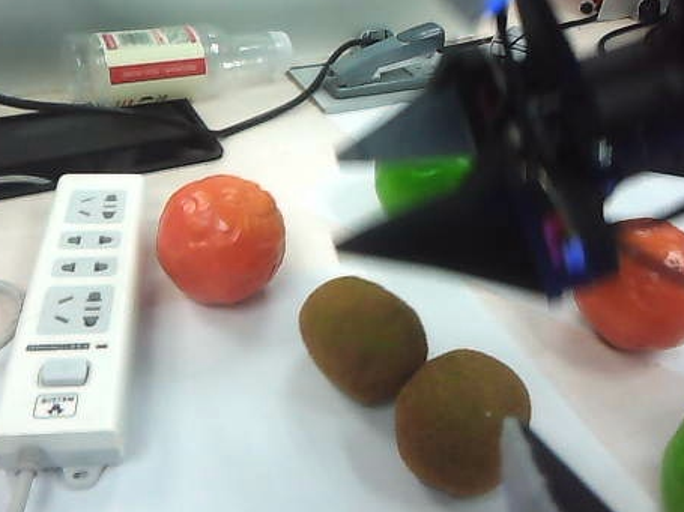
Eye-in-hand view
Q: If the hand keeps moving straight where it points, how far until the fingertips are level with the white power strip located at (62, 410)? Tell me briefly.
A: 143 millimeters along the approach axis.
Q: In this picture, the white power strip is left of the gripper or right? Tell me briefly.
A: Should be left.
